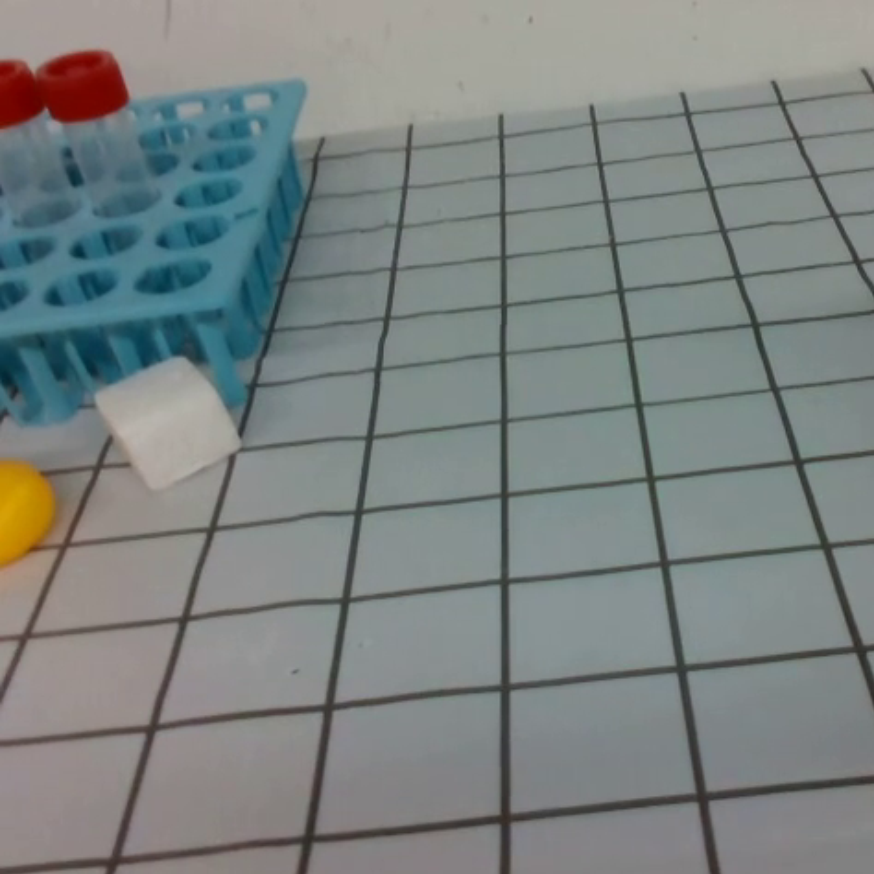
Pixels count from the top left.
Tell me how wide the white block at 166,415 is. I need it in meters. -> Around 0.036 m
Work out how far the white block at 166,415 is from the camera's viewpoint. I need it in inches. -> Around 14.8 in
